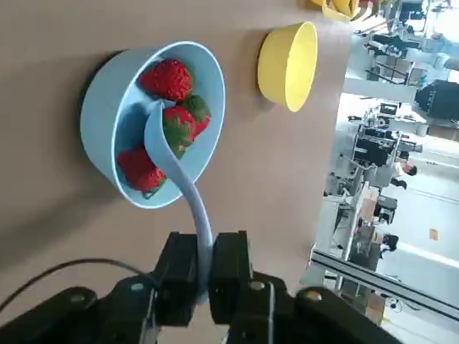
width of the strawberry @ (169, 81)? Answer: 33 mm
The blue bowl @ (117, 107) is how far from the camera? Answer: 178 mm
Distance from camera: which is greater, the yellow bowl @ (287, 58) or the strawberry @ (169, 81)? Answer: the yellow bowl
